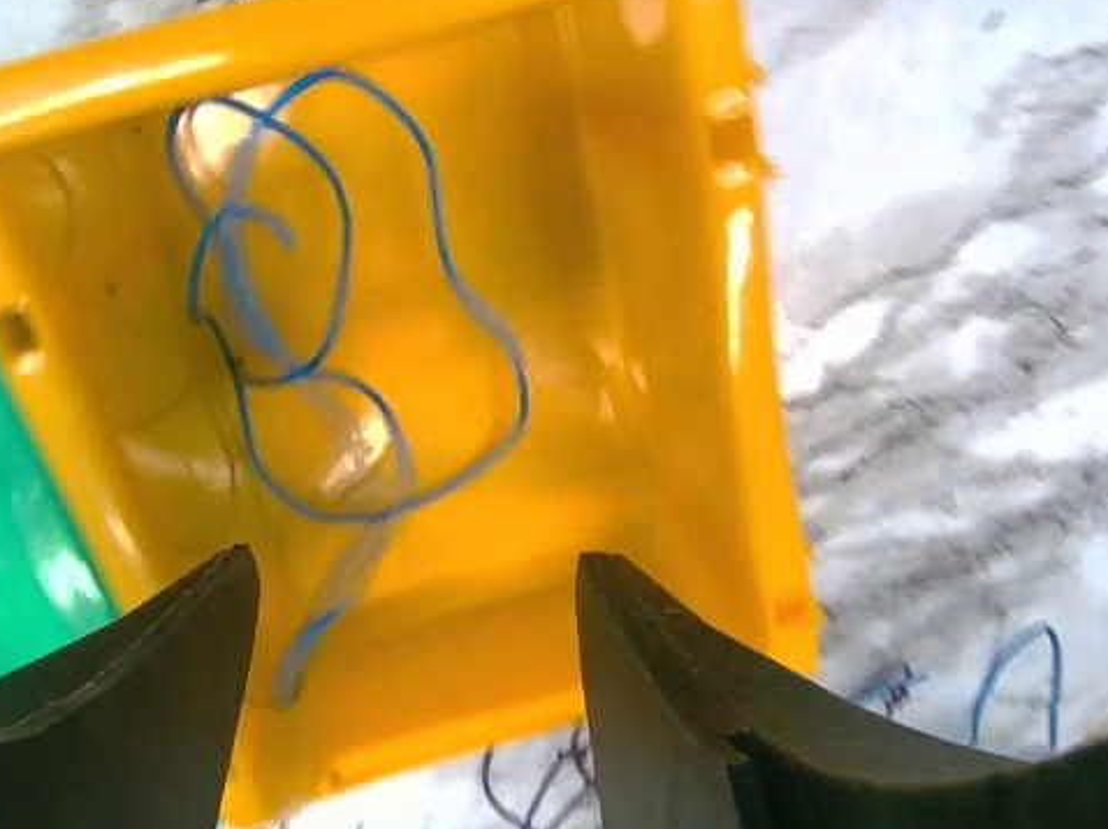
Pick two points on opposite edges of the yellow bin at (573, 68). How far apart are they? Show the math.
Actual size ≈ 11.8 cm
Edge pixels: (50, 465), (767, 273)
Apparent size = √((767 − 50)² + (465 − 273)²) = 742 px
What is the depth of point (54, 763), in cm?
7.4
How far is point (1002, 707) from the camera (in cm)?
28.9
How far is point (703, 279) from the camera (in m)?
0.145
